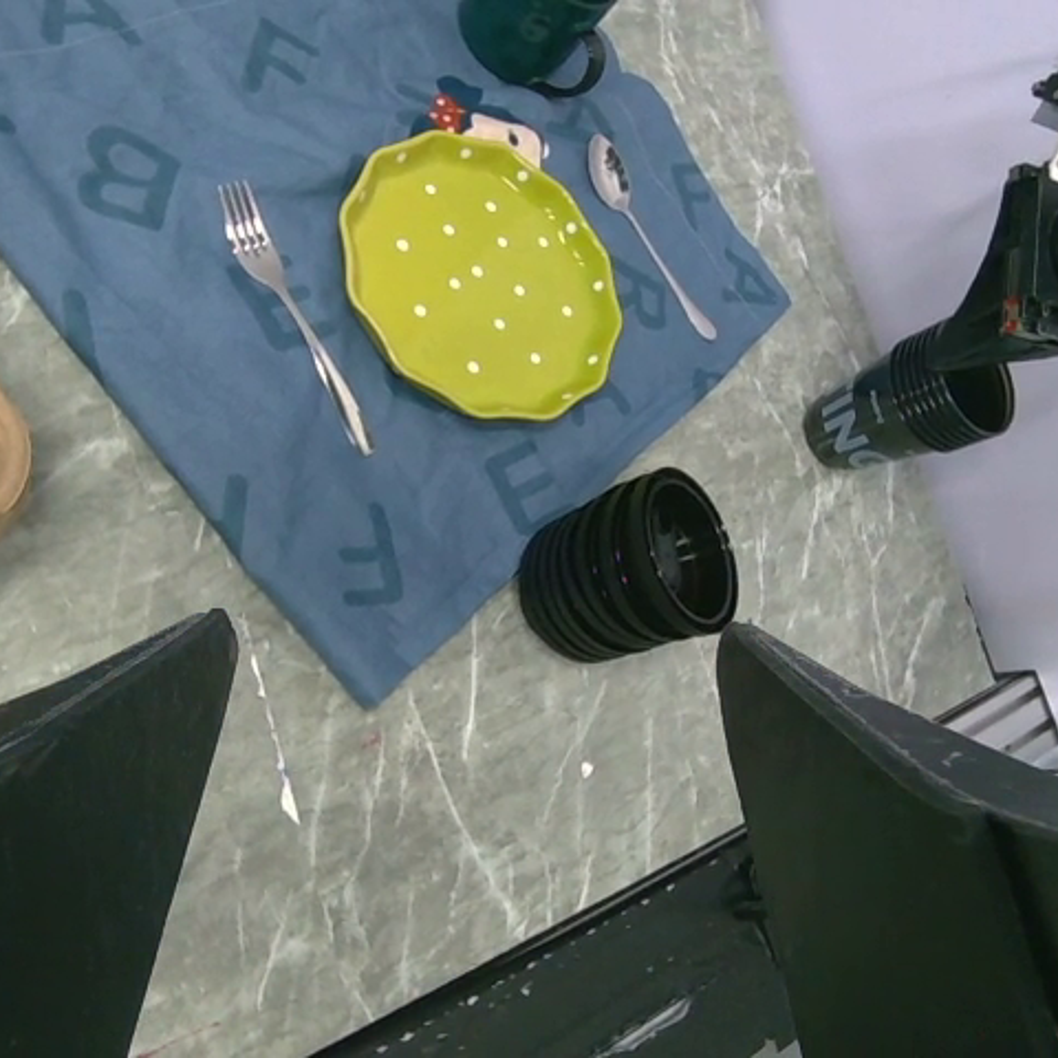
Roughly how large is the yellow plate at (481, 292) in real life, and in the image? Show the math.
Physical span ~ 19.4 cm
Edges: (396, 145), (563, 412)
Apparent span = sqrt((563 - 396)**2 + (412 - 145)**2) = 315 px
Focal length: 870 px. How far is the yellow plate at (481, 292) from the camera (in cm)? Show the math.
Distance = focal length * physical span / apparent span = 870 * 19.4 / 315 = 53.6 cm
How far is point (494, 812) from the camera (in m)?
0.481
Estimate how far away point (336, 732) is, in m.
0.448
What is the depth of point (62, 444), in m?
0.416
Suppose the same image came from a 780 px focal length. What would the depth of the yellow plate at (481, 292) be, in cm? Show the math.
Distance = focal length * physical span / apparent span = 780 * 19.4 / 315 = 48.0 cm
